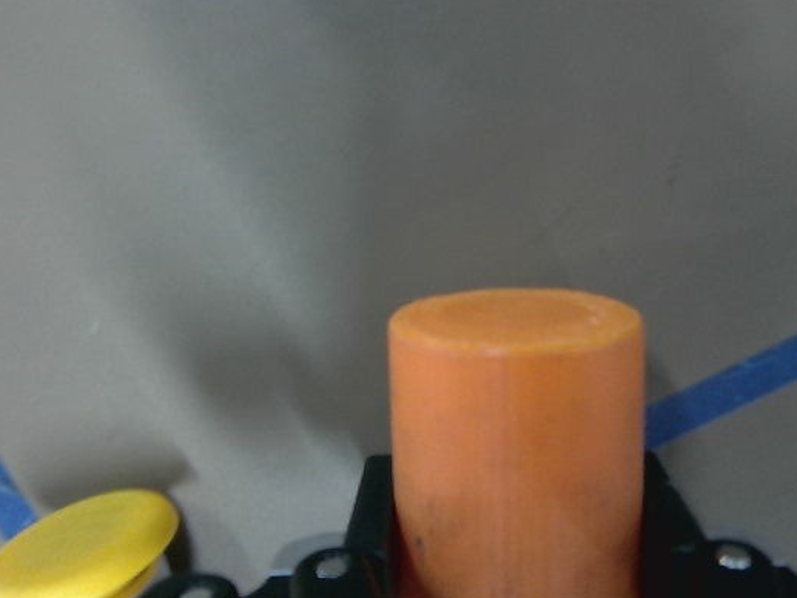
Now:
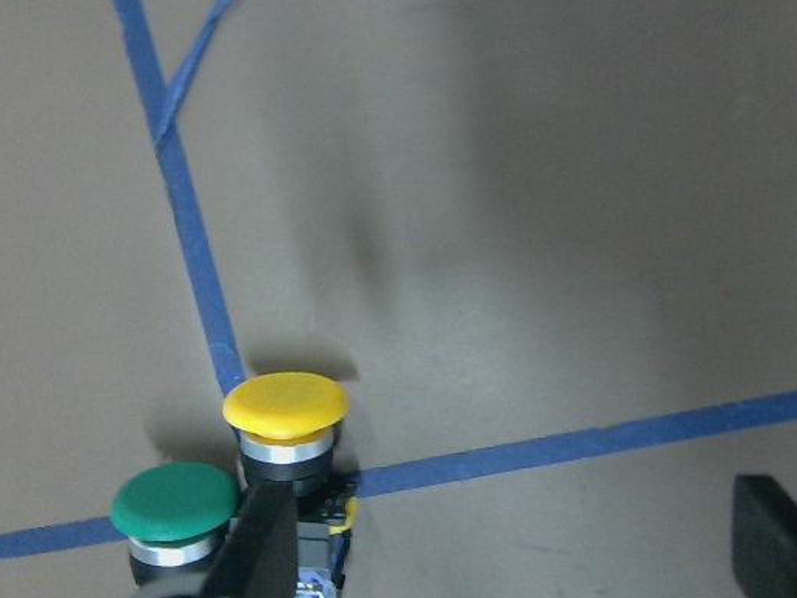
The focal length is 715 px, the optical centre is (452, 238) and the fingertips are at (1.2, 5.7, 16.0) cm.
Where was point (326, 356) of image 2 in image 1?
[142, 461]
